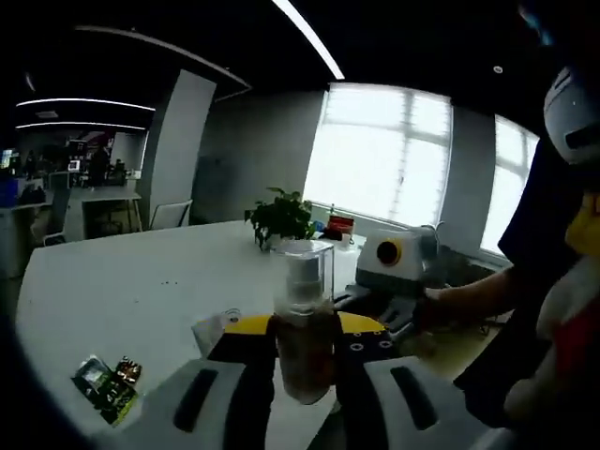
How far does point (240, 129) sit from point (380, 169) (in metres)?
2.357

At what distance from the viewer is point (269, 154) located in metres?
2.810

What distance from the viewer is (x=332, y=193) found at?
2.568m

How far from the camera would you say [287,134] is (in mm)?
2678

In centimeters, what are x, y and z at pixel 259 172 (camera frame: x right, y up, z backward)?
(-68.4, 79.5, -289.7)

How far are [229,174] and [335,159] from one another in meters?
1.800

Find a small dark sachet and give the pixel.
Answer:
(105,386)

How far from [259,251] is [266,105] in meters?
2.748

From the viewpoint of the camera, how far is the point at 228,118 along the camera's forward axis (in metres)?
3.112

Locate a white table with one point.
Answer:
[122, 281]

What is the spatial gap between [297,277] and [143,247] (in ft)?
3.248

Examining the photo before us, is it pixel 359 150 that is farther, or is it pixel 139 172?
pixel 139 172

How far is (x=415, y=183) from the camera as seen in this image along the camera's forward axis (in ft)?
6.860

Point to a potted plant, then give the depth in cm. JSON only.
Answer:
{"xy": [279, 217], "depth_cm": 100.6}

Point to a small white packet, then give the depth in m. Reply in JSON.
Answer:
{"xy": [208, 330], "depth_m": 0.235}

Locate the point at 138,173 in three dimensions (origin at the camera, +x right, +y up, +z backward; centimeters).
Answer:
(-429.7, 130.4, -366.4)

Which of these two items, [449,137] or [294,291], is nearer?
[294,291]

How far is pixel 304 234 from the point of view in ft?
3.524

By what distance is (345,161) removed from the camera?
244.5 cm

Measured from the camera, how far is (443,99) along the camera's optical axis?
66.99 inches

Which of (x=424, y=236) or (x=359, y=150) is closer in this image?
(x=424, y=236)

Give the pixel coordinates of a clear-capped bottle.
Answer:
(304, 319)
